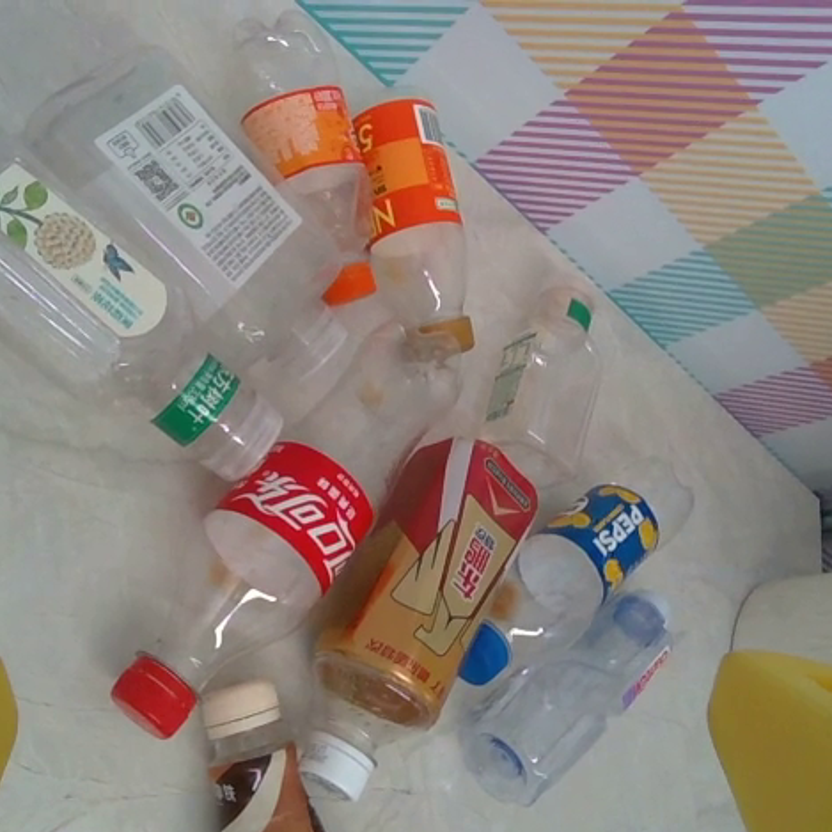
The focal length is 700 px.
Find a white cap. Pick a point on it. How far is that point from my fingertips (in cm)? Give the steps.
Where the fingertips would meet: at (361, 691), depth ≈ 9.3 cm
White cap: at (336, 770), depth ≈ 29.0 cm
Ahead = object depth - fingertip depth = 29.0 - 9.3 = 19.7 cm
Right of the fingertips ≈ -0.9 cm
Down from the fingertips ≈ 10.8 cm
Straight-line distance = sqrt(ahead^2 + right^2 + down^2) = sqrt(19.7^2 + (-0.9)^2 + 10.8^2) = 22.5 cm
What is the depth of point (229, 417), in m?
0.30
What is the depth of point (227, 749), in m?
0.29
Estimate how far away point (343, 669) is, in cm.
31.2
